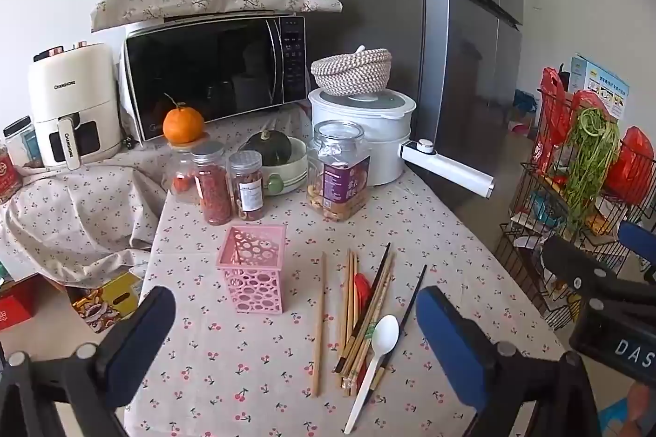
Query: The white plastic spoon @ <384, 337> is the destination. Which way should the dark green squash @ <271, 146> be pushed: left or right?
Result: right
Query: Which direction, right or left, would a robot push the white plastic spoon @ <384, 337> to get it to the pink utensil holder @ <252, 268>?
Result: left
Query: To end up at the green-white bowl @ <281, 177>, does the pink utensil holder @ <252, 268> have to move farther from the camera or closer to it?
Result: farther
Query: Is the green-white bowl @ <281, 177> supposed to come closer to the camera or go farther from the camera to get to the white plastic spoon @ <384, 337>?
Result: closer
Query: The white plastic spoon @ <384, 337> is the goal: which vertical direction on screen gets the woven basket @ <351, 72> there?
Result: down
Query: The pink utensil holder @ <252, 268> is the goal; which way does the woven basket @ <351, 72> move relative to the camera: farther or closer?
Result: closer
